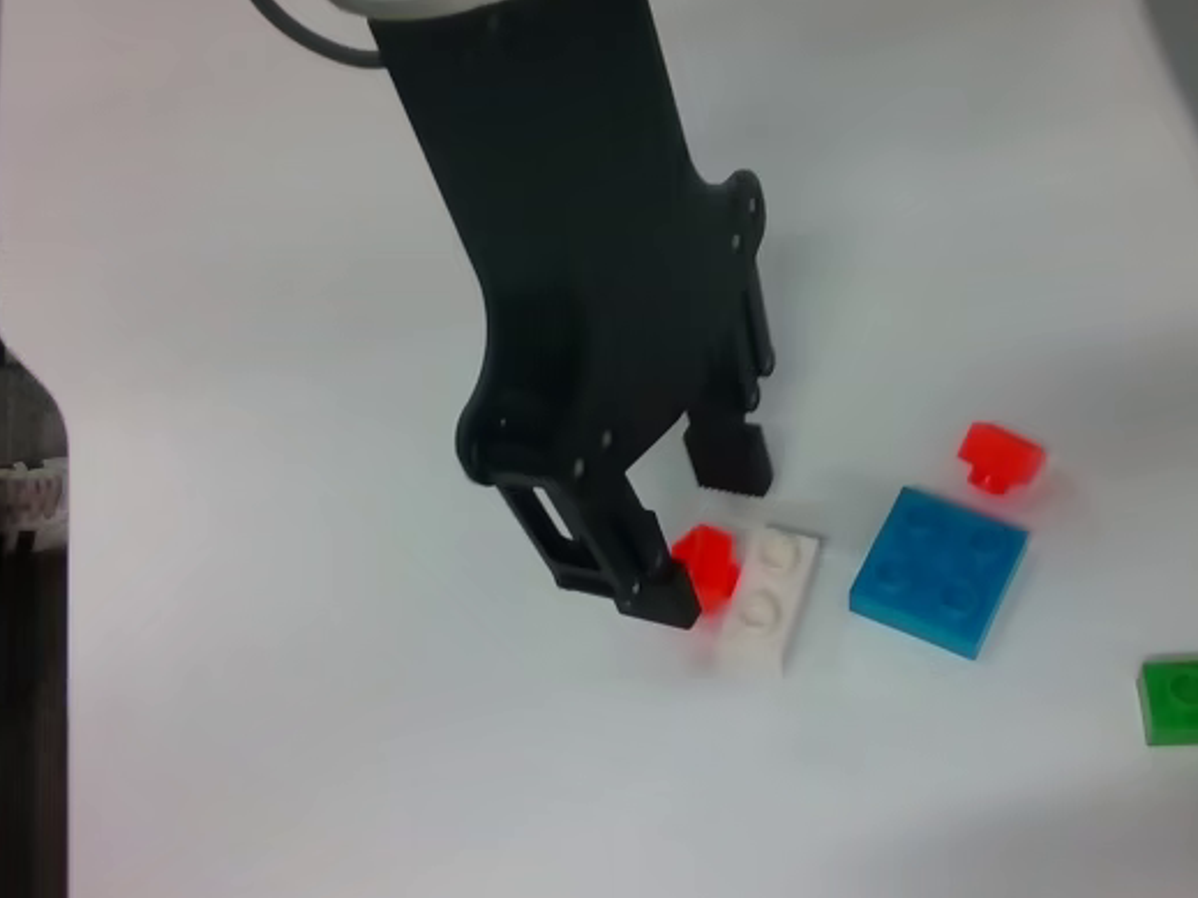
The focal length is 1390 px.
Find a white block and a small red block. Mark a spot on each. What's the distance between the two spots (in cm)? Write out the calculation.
White block: pixel (769, 596), depth: about 32.4 cm
Small red block: pixel (702, 557), depth: about 32.5 cm
Difference in the image plane: about 1.8 cm
Depth difference = 32.5 - 32.4 = 0.1 cm
Straight-line distance = sqrt(difference in the image plane^2 + depth difference^2) = sqrt(1.8^2 + 0.1^2) = 1.8 cm
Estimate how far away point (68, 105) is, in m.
0.450
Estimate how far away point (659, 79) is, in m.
0.226
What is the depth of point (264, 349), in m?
0.389
